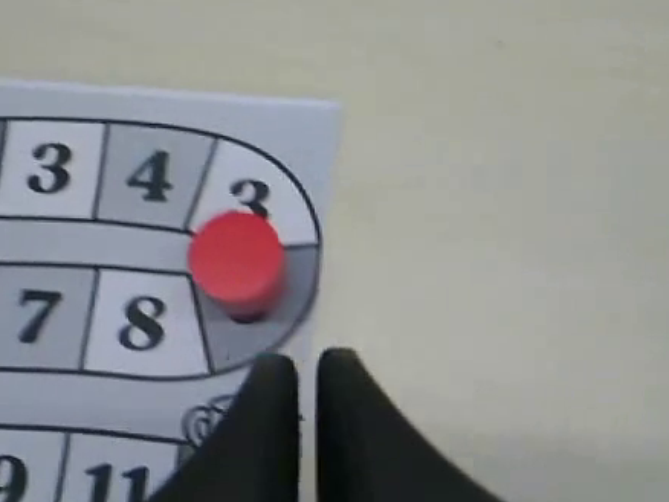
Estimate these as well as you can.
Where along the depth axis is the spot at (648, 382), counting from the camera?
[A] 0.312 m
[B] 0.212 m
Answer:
A
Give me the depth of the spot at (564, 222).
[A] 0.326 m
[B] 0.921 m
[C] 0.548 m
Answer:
A
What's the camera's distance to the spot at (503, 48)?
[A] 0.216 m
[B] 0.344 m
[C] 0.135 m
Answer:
B
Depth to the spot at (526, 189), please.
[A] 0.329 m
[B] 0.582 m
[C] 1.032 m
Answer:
A
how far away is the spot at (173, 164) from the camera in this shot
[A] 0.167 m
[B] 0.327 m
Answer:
B
